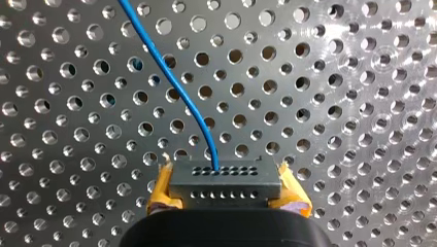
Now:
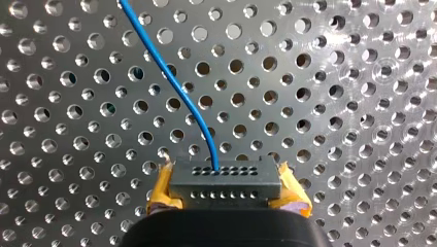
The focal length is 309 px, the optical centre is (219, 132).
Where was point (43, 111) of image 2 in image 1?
[43, 103]
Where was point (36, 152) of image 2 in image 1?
[37, 144]
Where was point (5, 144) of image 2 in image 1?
[6, 136]
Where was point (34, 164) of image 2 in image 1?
[35, 155]
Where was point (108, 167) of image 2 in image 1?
[109, 158]
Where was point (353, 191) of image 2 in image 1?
[352, 180]
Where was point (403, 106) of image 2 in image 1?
[402, 94]
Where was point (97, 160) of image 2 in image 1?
[97, 151]
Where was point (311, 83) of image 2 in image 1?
[310, 72]
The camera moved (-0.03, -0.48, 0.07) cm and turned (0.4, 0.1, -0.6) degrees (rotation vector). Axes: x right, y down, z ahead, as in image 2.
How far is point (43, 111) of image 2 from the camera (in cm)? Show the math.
In image 1: (43, 103)
Lens distortion: small
Corrected for the turn = (43, 103) rotated by (-0.4, -0.1, 0.6) degrees = (43, 103)
Parallax in y = 103 − 111 = -8 px, too small to triangulate
Depth by eye ≈ 19.5 cm
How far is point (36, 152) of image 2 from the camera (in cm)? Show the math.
In image 1: (37, 144)
Lens distortion: small
Corrected for the turn = (37, 144) rotated by (-0.4, -0.1, 0.6) degrees = (36, 144)
Parallax in y = 144 − 152 = -8 px, too small to triangulate
Depth by eye ≈ 19.7 cm
